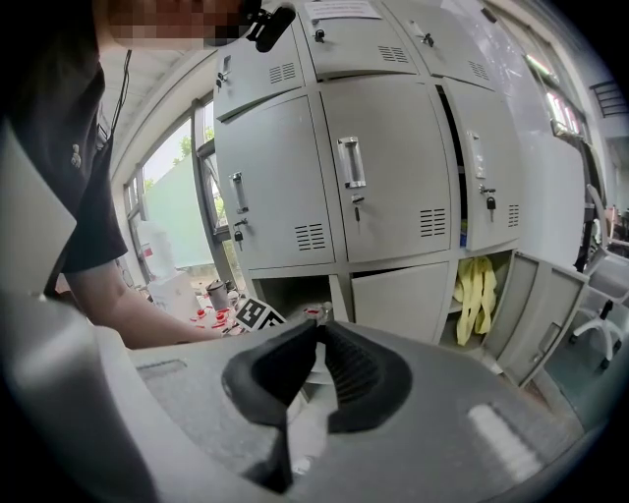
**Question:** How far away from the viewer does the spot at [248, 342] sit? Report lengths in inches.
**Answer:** Measured from the camera, the spot at [248, 342] is 2.6 inches away.

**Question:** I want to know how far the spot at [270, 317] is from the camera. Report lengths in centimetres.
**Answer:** The spot at [270, 317] sits 27.8 centimetres from the camera.

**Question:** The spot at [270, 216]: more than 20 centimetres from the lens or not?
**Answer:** Yes

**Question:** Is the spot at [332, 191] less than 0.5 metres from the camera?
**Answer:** Yes

